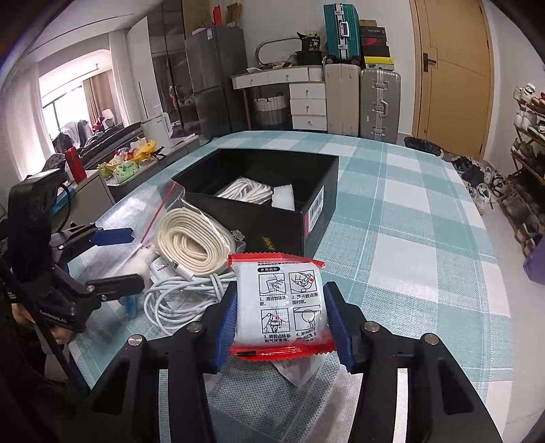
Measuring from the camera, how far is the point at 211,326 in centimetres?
7.9

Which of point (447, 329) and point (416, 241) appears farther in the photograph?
point (416, 241)

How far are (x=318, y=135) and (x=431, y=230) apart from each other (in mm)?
421

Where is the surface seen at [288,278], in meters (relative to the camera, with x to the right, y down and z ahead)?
(0.003, 0.023, 0.111)

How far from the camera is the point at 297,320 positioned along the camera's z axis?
0.099 m

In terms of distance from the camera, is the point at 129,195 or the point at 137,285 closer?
the point at 137,285

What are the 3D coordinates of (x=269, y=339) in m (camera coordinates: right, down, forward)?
(-0.006, 0.052, 0.096)

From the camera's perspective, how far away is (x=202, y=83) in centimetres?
183.2

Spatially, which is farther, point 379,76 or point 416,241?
point 379,76

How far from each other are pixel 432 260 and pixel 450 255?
3.3 cm

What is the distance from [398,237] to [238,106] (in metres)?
2.411

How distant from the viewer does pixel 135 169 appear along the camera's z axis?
0.769 metres

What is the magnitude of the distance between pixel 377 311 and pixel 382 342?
0.338ft

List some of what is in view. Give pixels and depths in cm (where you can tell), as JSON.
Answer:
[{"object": "black box", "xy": [269, 225], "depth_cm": 16.3}, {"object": "white cable coil", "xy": [245, 191]}, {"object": "checked tablecloth", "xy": [409, 218], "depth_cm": 24.1}]

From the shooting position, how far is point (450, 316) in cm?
13.6

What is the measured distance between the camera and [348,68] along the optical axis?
4.088 feet

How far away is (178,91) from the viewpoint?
6.913ft

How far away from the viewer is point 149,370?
0.056 meters
